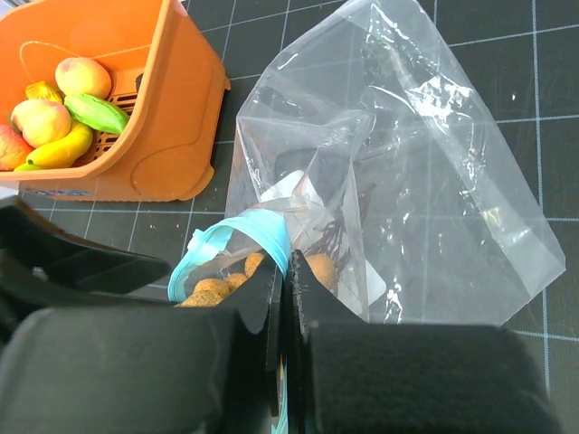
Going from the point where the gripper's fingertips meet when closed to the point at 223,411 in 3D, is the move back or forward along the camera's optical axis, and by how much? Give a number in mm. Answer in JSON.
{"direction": "back", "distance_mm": 117}

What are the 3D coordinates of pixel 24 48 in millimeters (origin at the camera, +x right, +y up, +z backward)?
(-433, 274, -571)

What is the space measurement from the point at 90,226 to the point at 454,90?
1.866 ft

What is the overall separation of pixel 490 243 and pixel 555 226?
0.061 m

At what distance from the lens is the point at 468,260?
1.125 feet

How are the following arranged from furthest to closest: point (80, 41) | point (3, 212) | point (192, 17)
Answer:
point (192, 17) > point (80, 41) > point (3, 212)

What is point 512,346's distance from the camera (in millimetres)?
33

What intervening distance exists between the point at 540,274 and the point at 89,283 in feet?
1.270

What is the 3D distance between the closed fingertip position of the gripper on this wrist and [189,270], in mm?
47

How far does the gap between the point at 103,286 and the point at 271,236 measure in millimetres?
208

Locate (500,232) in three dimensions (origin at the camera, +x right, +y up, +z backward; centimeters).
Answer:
(20.3, -1.6, -34.0)

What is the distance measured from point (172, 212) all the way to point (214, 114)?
0.510 ft

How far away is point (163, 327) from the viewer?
3.3 centimetres

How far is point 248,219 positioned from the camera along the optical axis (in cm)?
13.2

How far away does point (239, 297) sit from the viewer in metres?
0.091

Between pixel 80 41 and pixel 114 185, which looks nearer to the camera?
pixel 114 185

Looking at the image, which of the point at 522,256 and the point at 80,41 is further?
the point at 80,41

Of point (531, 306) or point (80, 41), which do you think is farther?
point (80, 41)

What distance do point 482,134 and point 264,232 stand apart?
34.2 centimetres

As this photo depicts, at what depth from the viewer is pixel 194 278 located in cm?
16.4

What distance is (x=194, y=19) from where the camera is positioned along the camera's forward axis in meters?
0.622

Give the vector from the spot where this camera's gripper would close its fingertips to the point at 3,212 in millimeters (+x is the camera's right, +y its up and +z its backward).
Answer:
(-178, 20, -71)

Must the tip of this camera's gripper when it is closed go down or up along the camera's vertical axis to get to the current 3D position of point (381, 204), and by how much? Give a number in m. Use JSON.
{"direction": "up", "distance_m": 0.031}

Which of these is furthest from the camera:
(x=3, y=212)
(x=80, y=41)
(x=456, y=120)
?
(x=80, y=41)

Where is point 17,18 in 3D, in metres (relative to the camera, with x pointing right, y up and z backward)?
(-0.419, 0.304, -0.539)

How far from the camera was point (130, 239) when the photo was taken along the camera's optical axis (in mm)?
538

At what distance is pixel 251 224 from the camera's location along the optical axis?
127mm
